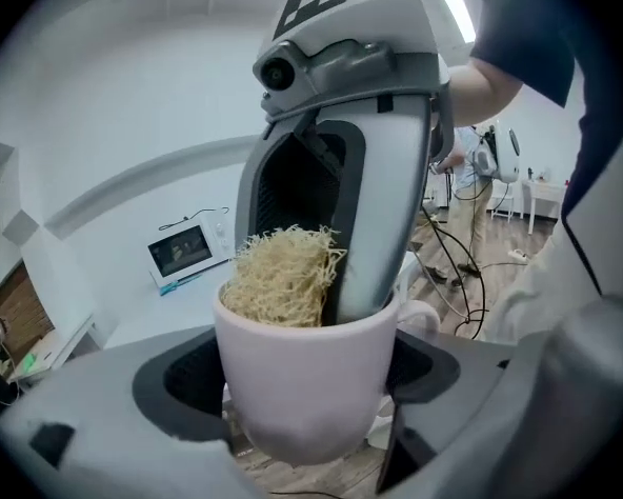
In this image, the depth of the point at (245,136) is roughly 90.9 centimeters.
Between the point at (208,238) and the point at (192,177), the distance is 64.6 centimeters.
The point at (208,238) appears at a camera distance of 63.5 centimeters.
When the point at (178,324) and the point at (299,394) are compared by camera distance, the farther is the point at (178,324).
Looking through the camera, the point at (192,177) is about 89.0 centimeters away.
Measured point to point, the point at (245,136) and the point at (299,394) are 128.7 centimeters apart.
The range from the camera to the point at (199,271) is 64.2 centimeters.
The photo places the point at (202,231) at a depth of 61.7 centimeters.
